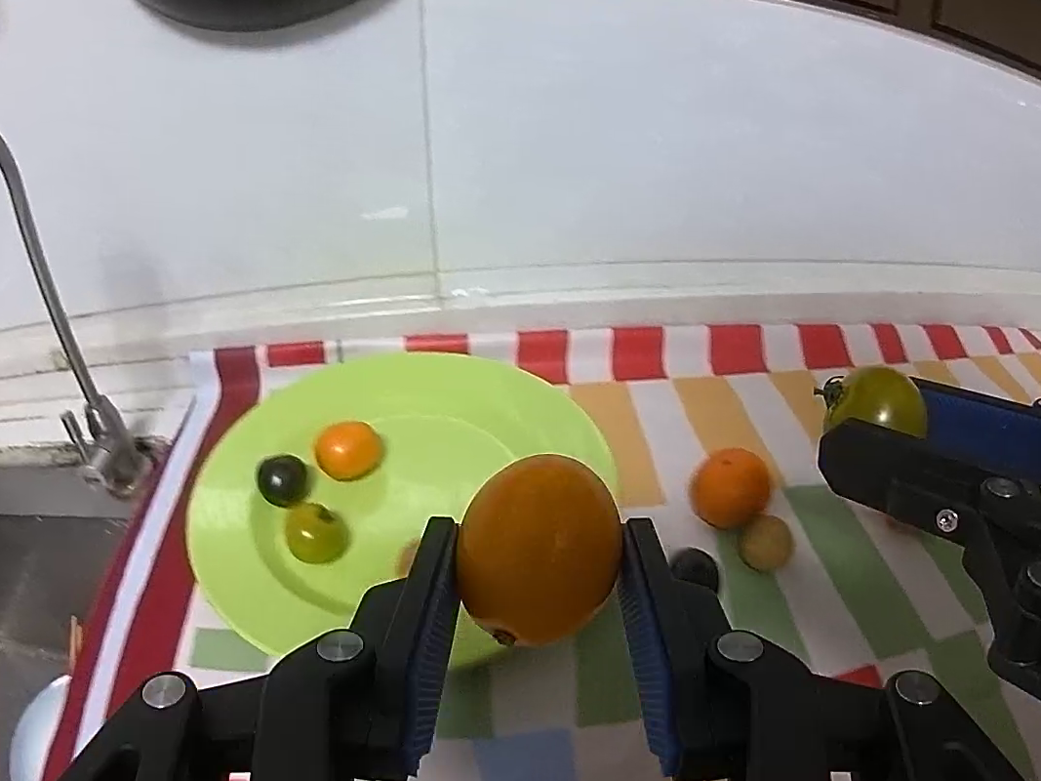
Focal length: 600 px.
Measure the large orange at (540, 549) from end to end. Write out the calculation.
Actual size ≈ 3.6 cm
Endpoints: (540, 454), (540, 645)
Size in the image = 645 - 454 = 191 px
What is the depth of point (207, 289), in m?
0.36
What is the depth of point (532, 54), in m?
0.31
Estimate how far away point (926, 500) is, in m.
0.10
